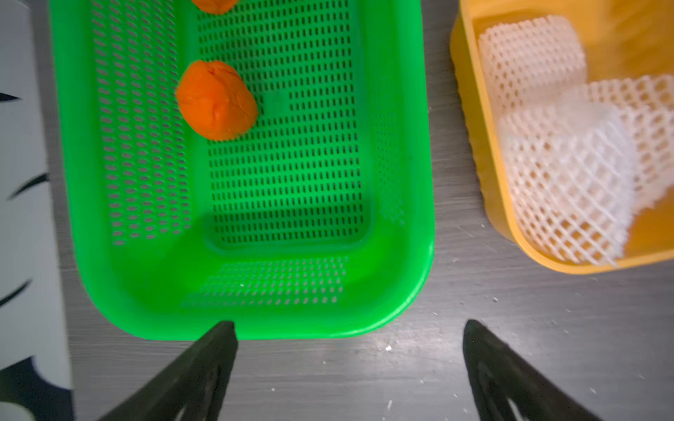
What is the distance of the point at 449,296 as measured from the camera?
0.240 metres

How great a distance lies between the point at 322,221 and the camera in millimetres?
245

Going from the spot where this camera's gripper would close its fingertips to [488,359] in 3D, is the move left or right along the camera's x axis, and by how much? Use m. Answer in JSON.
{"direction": "right", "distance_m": 0.049}

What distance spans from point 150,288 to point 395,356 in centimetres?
23.9

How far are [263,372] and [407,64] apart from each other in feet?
1.023

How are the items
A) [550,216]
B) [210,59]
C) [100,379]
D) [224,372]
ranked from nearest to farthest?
[224,372] < [550,216] < [210,59] < [100,379]

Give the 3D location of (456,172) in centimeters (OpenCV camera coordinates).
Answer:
(11.3, -2.8, 23.5)

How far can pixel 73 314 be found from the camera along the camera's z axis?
290 millimetres

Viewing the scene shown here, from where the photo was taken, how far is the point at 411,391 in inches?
9.70

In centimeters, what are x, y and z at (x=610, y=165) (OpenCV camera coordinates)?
(17.3, -2.2, 15.1)

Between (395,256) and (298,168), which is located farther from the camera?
(298,168)

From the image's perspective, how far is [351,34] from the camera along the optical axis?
0.774ft

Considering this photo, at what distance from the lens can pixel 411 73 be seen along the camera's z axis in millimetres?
145

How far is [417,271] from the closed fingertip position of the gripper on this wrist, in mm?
73

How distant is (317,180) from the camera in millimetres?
243

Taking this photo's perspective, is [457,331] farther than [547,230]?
Yes

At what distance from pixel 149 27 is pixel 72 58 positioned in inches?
3.04

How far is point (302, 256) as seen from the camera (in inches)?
9.61

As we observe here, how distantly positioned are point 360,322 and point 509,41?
0.785 feet

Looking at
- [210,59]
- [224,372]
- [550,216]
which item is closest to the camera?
[224,372]

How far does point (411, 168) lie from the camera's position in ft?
0.484

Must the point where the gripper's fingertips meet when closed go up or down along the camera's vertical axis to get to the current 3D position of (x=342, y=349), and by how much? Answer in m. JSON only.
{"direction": "down", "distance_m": 0.098}

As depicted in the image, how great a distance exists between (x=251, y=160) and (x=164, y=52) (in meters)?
0.132

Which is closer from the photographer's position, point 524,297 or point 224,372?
point 224,372

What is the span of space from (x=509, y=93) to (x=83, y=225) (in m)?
0.347

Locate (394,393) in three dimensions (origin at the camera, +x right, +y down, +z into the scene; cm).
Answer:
(5.4, 18.8, 24.9)

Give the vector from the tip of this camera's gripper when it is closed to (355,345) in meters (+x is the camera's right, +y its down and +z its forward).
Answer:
(0.013, 0.093, 0.157)
